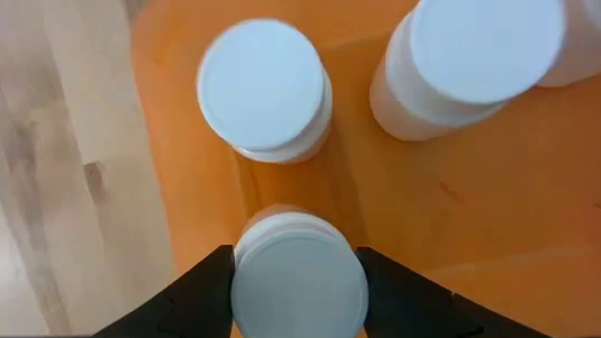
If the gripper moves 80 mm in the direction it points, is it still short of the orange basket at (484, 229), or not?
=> No.
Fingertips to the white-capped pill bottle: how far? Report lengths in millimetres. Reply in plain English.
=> The white-capped pill bottle is located 14 mm from the end effector's fingertips.
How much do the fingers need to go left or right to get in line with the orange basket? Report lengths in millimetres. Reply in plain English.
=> Laterally, the orange basket lies away from the gripper tips by 92 mm to the right.
